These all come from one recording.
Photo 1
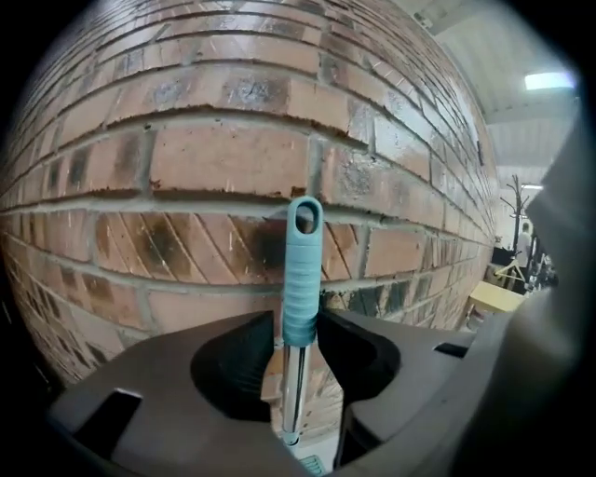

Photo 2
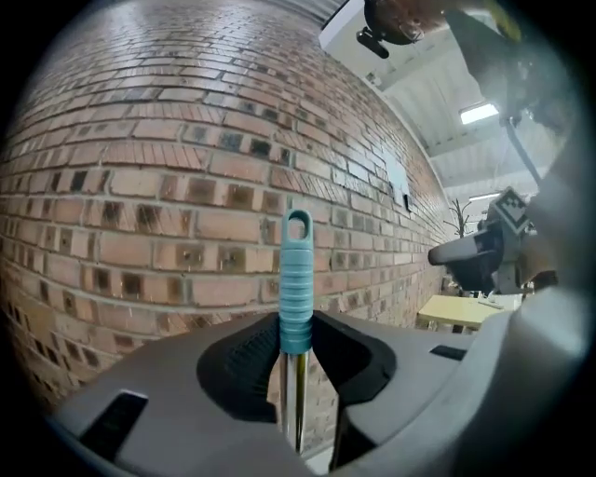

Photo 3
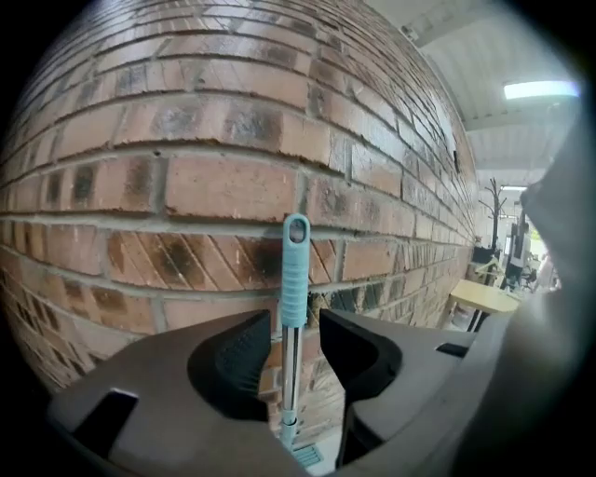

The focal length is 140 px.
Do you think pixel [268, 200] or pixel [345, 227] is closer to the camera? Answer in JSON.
{"result": "pixel [268, 200]"}
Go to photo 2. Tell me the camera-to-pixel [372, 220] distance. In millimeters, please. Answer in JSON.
{"result_mm": 459}
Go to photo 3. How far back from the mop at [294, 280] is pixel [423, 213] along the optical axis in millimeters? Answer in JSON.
{"result_mm": 128}
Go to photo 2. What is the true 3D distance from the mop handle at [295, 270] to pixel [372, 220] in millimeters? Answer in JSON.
{"result_mm": 456}
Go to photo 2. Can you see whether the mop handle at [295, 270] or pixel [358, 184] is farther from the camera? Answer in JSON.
{"result": "pixel [358, 184]"}
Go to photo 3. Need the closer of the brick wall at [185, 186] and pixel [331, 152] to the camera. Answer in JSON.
{"result": "brick wall at [185, 186]"}
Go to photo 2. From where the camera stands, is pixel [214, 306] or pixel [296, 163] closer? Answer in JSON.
{"result": "pixel [214, 306]"}
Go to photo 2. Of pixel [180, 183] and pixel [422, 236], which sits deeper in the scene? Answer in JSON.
{"result": "pixel [422, 236]"}
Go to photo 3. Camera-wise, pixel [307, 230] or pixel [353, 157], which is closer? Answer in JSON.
{"result": "pixel [307, 230]"}
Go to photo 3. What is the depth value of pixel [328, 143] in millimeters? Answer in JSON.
{"result_mm": 132}
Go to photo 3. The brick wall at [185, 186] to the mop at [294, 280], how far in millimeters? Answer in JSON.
{"result_mm": 118}
